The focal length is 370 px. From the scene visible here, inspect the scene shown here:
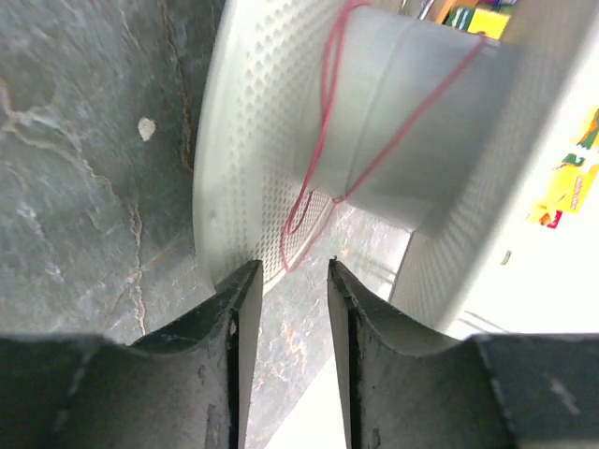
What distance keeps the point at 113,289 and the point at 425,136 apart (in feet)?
0.428

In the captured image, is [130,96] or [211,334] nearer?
[211,334]

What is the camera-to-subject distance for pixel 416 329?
8.0 centimetres

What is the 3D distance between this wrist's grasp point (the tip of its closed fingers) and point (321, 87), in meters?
0.080

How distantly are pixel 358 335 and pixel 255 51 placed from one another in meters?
0.095

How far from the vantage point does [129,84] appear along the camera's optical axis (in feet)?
0.337

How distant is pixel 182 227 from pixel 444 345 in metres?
0.112

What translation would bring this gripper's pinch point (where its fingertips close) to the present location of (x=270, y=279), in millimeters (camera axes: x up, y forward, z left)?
(-12, 57, 13)

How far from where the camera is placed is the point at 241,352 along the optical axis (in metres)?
0.103

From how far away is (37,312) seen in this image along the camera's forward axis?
10.9cm

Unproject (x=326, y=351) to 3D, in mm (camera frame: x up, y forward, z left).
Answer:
(-186, 537, -42)

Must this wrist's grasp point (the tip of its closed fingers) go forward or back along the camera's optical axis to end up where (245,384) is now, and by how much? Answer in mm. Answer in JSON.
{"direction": "back", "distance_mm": 36}

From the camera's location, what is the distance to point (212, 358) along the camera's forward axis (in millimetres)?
70

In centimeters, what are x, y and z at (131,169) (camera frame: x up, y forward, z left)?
(1.8, 11.6, 5.3)

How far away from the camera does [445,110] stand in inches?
5.38

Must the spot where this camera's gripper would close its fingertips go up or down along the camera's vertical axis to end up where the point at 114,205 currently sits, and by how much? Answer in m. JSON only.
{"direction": "up", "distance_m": 0.025}

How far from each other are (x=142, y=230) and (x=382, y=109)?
104 millimetres

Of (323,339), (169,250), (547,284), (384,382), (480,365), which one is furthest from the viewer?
(547,284)

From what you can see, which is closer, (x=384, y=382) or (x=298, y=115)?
(x=384, y=382)

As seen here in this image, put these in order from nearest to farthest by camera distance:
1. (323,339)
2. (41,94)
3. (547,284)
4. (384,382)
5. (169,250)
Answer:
(384,382) < (41,94) < (169,250) < (323,339) < (547,284)

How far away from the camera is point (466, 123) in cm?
13.4

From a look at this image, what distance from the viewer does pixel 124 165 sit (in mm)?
113

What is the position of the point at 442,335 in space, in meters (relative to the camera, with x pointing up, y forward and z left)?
(-0.023, 0.076, -0.030)

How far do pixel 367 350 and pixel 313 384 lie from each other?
0.539m

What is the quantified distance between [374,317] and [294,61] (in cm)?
10.3

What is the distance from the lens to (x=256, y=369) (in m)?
0.305

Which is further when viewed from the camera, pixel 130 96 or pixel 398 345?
pixel 130 96
